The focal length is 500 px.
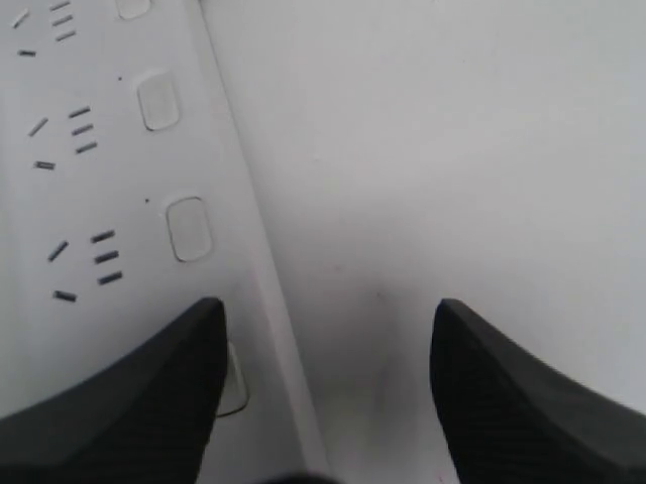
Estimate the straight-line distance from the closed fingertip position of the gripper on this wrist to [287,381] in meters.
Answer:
0.018

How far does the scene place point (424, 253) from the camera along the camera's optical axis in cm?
15.4

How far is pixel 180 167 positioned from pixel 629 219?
0.132 m

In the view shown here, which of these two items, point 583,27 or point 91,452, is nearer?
point 91,452

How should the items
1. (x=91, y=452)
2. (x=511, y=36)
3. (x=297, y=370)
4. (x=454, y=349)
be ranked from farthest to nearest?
(x=511, y=36) → (x=297, y=370) → (x=454, y=349) → (x=91, y=452)

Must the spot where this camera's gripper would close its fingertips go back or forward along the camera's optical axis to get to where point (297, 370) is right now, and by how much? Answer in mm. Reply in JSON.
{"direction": "forward", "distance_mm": 23}

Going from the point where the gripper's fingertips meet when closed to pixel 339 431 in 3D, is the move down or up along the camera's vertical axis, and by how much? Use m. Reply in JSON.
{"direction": "down", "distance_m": 0.028}

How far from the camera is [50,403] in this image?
7.1 centimetres

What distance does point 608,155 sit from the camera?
15.2 centimetres

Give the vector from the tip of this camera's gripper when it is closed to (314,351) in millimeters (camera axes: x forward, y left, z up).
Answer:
(33, 4, -6)

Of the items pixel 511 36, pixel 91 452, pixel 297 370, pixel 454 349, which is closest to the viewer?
pixel 91 452

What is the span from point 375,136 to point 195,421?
0.105 metres

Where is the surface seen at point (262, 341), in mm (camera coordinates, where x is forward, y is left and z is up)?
(133, 16, -32)

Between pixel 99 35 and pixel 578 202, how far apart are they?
15.9cm

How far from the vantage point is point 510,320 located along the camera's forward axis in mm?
145

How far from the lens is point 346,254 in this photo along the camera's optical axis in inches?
6.23

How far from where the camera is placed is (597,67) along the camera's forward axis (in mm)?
159

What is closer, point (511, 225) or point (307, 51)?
point (511, 225)

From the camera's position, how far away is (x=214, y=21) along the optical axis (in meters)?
0.188

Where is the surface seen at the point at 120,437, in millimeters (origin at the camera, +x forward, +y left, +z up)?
(64, 25, -27)

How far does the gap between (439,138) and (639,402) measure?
9.3 centimetres

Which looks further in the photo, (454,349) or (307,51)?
(307,51)

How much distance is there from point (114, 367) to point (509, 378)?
0.065m

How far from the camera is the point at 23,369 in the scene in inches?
5.56

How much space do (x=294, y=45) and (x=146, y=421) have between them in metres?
0.142

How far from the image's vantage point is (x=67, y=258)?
0.145 m

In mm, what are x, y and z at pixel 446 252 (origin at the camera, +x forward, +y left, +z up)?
(153, -38, -10)
